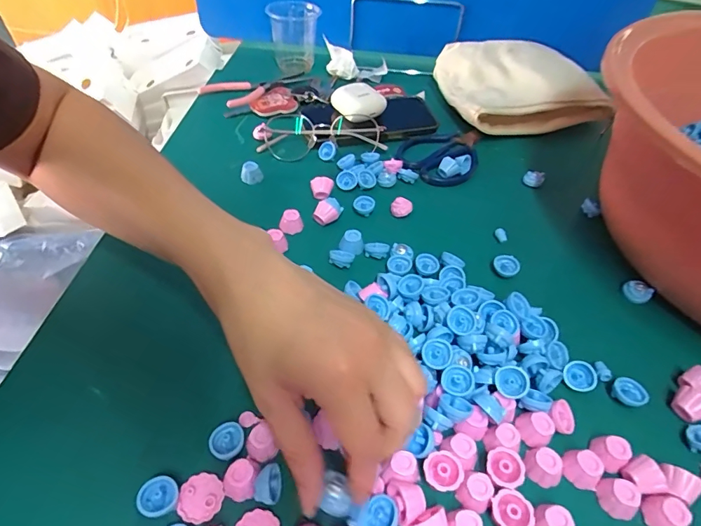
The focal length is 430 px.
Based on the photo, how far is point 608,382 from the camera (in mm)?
282

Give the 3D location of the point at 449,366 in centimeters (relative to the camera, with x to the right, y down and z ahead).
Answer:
(6.1, 6.3, 26.4)

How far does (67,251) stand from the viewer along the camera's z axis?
0.720m

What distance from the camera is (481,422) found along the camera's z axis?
252 mm

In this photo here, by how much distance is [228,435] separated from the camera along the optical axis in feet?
0.804

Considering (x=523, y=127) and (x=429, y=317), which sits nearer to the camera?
(x=429, y=317)

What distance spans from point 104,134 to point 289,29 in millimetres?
378

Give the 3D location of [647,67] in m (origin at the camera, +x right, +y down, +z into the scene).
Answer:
(0.268, -0.176, 0.389)

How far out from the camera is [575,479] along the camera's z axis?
0.241 meters

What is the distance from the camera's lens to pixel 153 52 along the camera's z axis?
32.51 inches

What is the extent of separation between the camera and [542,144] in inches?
18.82

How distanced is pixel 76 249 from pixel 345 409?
0.710 meters

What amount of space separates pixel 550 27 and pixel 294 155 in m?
0.502

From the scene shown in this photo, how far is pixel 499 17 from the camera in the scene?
26.62 inches

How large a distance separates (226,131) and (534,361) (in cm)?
37.8

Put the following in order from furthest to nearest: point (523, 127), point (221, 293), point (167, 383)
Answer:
point (523, 127) > point (167, 383) > point (221, 293)

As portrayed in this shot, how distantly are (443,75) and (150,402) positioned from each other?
1.537 ft

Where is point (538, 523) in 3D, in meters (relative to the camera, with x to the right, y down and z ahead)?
(0.096, 0.133, 0.220)

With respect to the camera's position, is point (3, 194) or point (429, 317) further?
point (3, 194)

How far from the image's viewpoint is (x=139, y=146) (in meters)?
0.280

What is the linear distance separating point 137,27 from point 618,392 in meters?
0.985

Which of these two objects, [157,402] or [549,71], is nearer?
[157,402]

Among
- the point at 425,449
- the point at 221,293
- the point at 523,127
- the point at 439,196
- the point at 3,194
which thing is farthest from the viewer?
the point at 3,194
